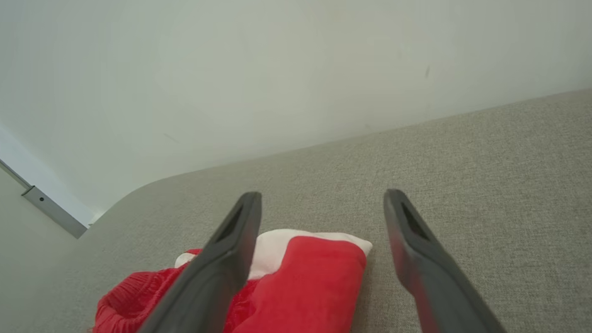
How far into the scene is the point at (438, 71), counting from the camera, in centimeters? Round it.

41 centimeters.

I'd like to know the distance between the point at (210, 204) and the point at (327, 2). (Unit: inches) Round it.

12 inches.

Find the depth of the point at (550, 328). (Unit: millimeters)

128 millimeters.

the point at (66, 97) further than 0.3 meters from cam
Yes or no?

Yes.

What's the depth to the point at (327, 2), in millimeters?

409 millimeters.

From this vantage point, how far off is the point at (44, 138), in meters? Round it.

0.88 meters.

